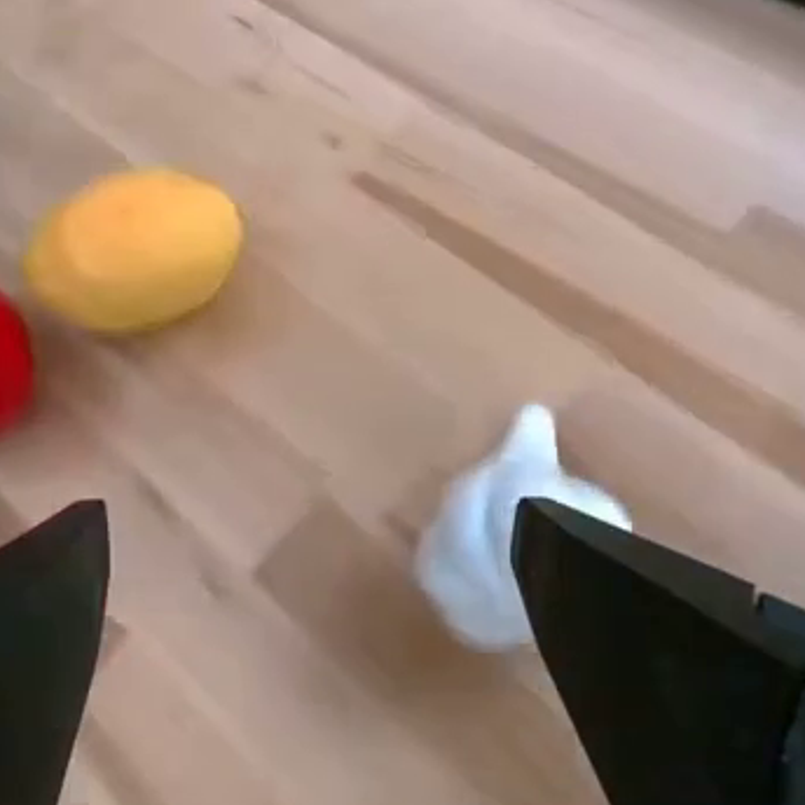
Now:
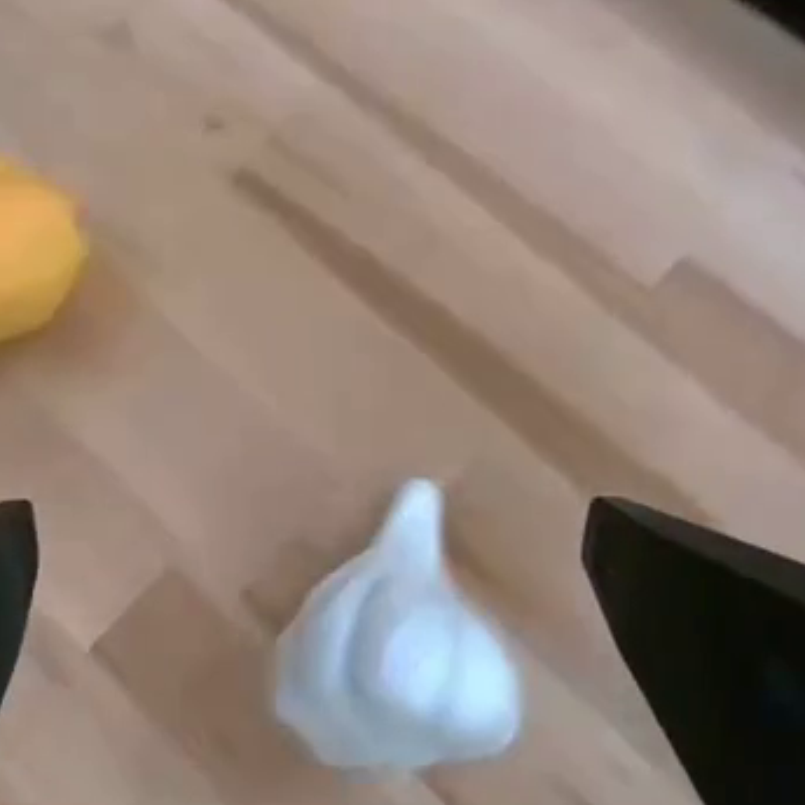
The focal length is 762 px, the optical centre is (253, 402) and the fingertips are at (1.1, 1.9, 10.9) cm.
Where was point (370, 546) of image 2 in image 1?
[494, 459]
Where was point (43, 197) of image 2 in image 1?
[212, 190]
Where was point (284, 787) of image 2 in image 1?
[430, 680]
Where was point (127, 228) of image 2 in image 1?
[268, 225]
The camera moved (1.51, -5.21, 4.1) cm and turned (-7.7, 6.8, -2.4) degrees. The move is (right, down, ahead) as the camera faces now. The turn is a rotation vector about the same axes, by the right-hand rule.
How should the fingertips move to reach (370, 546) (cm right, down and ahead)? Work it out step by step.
In image 1: (494, 459)
Lens distortion: small
Corrected for the turn = (494, 459) rotated by (7.7, -6.8, 2.4) degrees = (397, 364)
Disparity in y = 364 − 546 = -182 px
Pixels from centre = 364 − 402 = -38 px
Depth = (focal length × move down − pixels from centre × move ahead) / disparity = (762 × (-5.21) − (-38) × 4.1) / (-182) = (-3970.02 − (-155.8)) / (-182) = -3814.22 / (-182) = 21.0 cm
Right of the camera = (x − centre x) × depth / focal length = (370 − 253) × 21.0 / 762 = 3.2 cm
Down from the camera = (y − centre y) × depth / focal length = (546 − 402) × 21.0 / 762 = 4.0 cm
Offset = (right, down, depth) − fingertips = (3.2, 4.0, 21.0) − (1.1, 1.9, 10.9) = (2.1, 2.1, 10.1) cm
Between the fingers? no
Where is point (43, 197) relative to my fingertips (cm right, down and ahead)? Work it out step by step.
In image 1: (212, 190)
Lens distortion: small
Corrected for the turn = (212, 190) rotated by (7.7, -6.8, 2.4) degrees = (128, 67)
Disparity in y = 67 − 197 = -130 px
Pixels from centre = 67 − 402 = -335 px
Depth = (focal length × move down − pixels from centre × move ahead) / disparity = (762 × (-5.21) − (-335) × 4.1) / (-130) = (-3970.02 − (-1373.5)) / (-130) = -2596.52 / (-130) = 20.0 cm
Right of the camera = (x − centre x) × depth / focal length = (43 − 253) × 20.0 / 762 = -5.5 cm
Down from the camera = (y − centre y) × depth / focal length = (197 − 402) × 20.0 / 762 = -5.4 cm
Offset = (right, down, depth) − fingertips = (-5.5, -5.4, 20.0) − (1.1, 1.9, 10.9) = (-6.6, -7.3, 9.1) cm
Between the fingers? no
